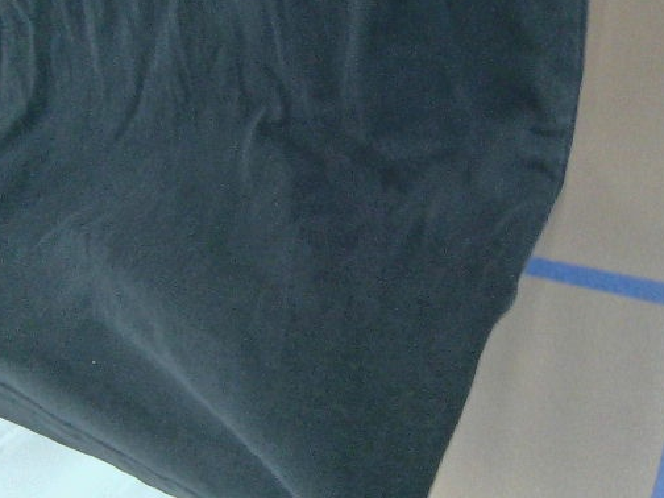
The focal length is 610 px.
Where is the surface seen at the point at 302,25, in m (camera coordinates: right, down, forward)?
(-0.012, -0.091, 0.252)

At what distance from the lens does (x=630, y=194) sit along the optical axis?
224 millimetres

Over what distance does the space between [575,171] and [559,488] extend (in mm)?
176

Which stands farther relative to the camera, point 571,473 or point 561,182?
point 571,473

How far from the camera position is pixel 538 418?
0.30 m

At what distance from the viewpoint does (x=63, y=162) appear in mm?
319

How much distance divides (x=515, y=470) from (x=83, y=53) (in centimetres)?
31.4

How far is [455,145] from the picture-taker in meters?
0.24

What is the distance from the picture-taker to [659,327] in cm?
24.2

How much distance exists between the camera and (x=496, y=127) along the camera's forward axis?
23.3 cm

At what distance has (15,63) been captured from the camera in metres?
0.33

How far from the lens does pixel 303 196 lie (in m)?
0.26

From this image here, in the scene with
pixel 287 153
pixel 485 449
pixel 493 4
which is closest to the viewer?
pixel 493 4

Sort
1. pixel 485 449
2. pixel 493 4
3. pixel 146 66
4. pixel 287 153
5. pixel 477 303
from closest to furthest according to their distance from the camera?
pixel 493 4 → pixel 477 303 → pixel 287 153 → pixel 146 66 → pixel 485 449

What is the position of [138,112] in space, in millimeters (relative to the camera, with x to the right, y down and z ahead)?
(-94, -67, 298)

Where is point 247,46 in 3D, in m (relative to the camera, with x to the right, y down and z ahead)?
(-0.037, -0.088, 0.266)

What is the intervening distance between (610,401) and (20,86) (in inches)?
13.35

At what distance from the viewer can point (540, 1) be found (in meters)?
0.21

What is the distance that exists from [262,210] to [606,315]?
0.15 meters

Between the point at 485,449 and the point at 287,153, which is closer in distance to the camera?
the point at 287,153

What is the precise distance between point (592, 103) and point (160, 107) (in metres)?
0.19
